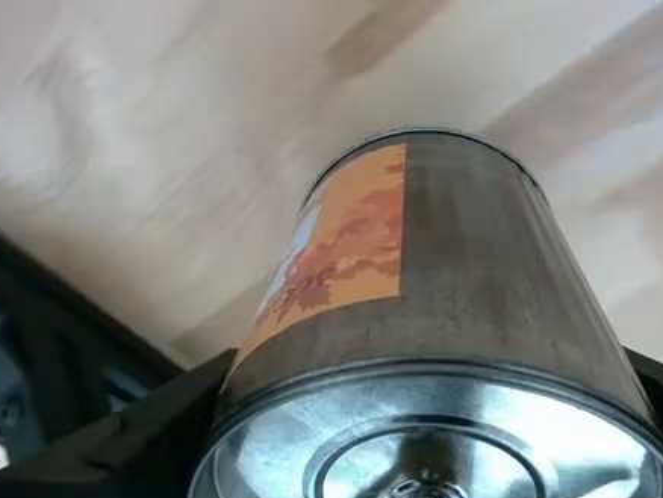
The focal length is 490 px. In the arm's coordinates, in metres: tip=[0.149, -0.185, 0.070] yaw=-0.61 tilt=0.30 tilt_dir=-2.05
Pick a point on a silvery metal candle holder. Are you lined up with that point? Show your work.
Silvery metal candle holder: at (433, 317)
Going straight down, the gripper lands at: (387, 188)
Gap right in the picture ≈ -0.001 m
Gap up in the picture ≈ 0.037 m, ignoring height (the point only appears below the landing spot because of the viewpoint)
Picture right, in the arm's axes = (cos(yaw), sin(yaw)) = (cos(-0.61), sin(-0.61)) = (0.820, -0.573)
Picture up, in the arm's axes = (-sin(yaw), cos(yaw)) = (0.573, 0.820)
Move = gap right · picture right + gap up · picture up = -0.001 · (0.820, -0.573) + 0.037 · (0.573, 0.820) = (0.020, 0.031) m
New position = tip + move = (0.149, -0.185) + (0.020, 0.031) = (0.169, -0.154) m
Length of the move = √(0.020² + 0.031²) = 0.037 m
Lined up (within 0.02 m)? 0.037 ≥ 0.02, so no
